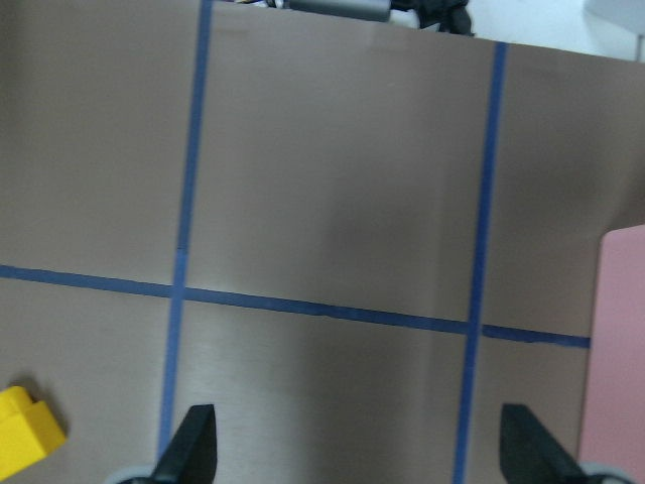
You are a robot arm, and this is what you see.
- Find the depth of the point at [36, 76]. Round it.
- roughly 37 centimetres
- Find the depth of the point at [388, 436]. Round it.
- roughly 38 centimetres
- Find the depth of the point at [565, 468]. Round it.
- roughly 11 centimetres
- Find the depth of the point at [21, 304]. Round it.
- roughly 37 centimetres
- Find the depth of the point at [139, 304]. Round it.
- roughly 38 centimetres
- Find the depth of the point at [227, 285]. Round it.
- roughly 38 centimetres
